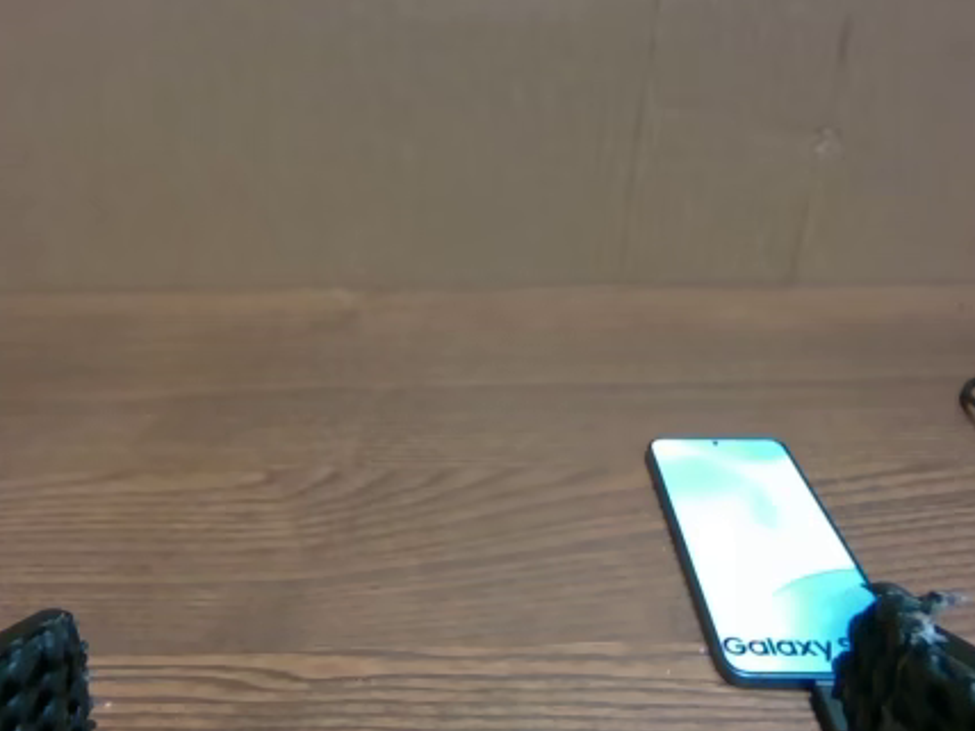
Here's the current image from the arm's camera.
- How far does the phone sit to either side of the jaws (m)?
= 0.144 to the right
- How much farther forward along the gripper's axis is the phone than the fingertips (m)?
= 0.188
